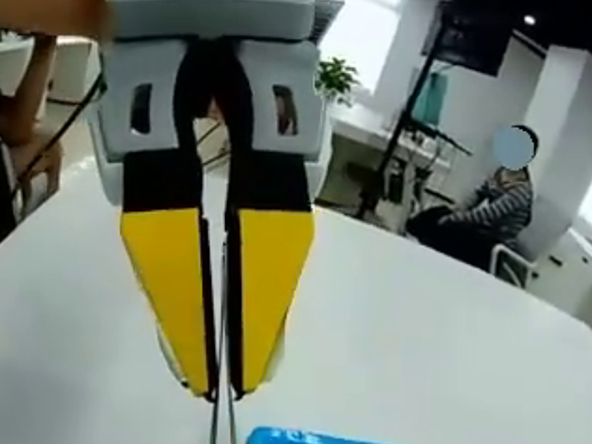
nearer item, the point at 83,266 vs the point at 162,368 ... The point at 162,368
the point at 40,375 distance to camera ... 0.21 m
camera range to the point at 304,244 ... 0.11 m
direct distance the point at 428,126–the point at 399,14 ... 2.83 m
depth to the point at 399,14 ... 3.77 m
